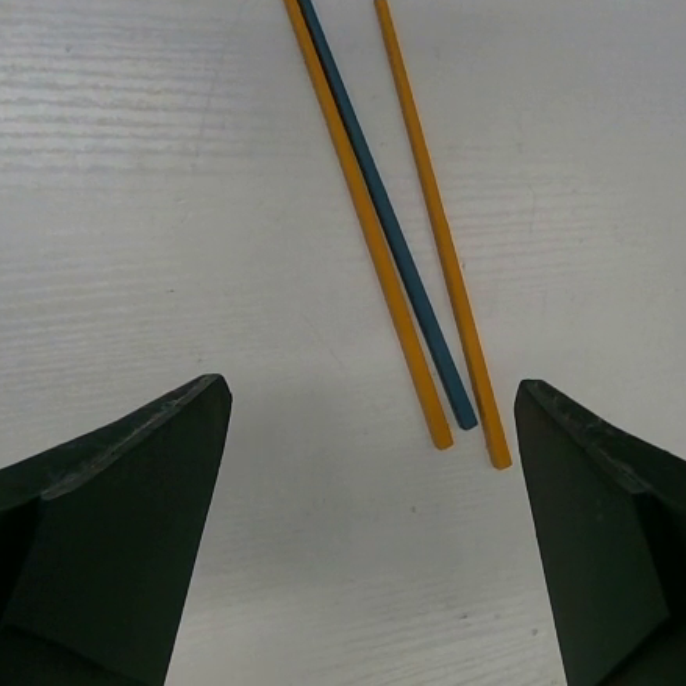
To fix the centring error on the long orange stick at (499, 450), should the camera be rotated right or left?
right
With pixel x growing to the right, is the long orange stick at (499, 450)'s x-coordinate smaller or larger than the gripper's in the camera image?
larger
